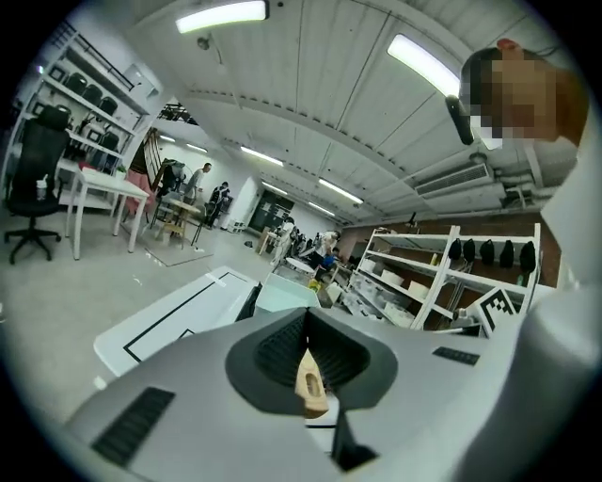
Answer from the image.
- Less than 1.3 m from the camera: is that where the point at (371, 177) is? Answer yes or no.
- no
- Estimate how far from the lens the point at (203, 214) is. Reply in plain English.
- Somewhere near 2.54 m.
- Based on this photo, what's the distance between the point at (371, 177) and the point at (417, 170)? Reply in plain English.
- ~1.06 m
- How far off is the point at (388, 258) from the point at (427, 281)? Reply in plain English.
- Close to 0.77 m.
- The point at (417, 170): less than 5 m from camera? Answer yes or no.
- yes
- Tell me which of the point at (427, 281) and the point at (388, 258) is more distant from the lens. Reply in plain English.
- The point at (388, 258) is farther.
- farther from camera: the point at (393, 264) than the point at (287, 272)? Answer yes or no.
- yes
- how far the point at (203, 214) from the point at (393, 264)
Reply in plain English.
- About 3.98 m apart.
